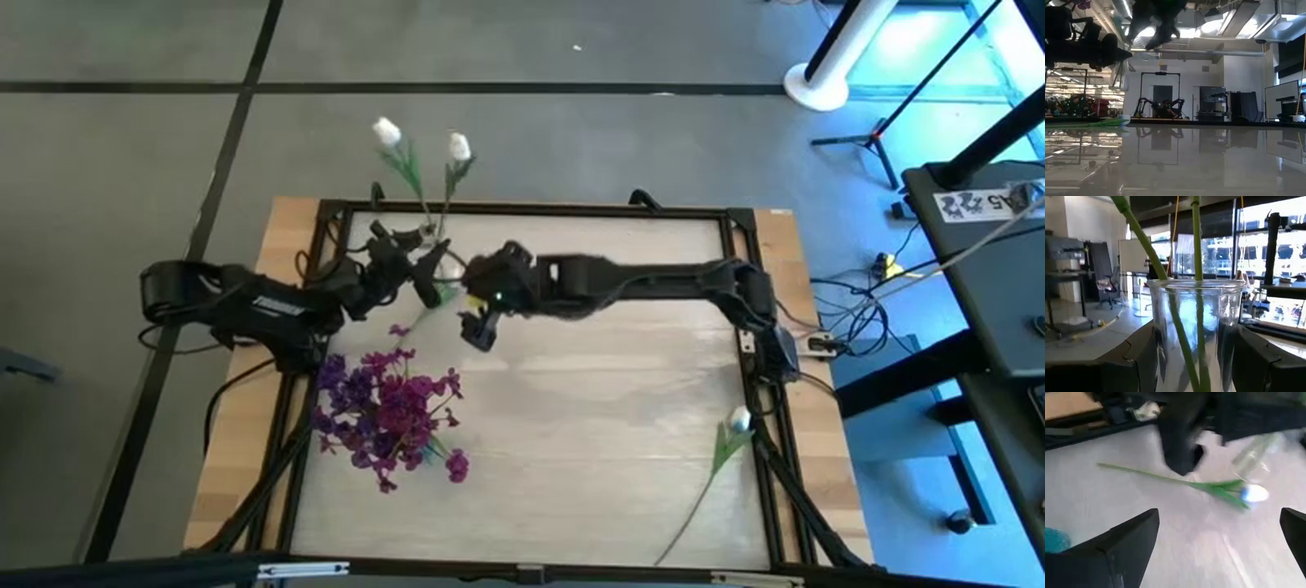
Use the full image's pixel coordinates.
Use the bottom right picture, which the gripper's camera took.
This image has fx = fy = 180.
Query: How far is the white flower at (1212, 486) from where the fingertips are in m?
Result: I'd put it at 0.245 meters.
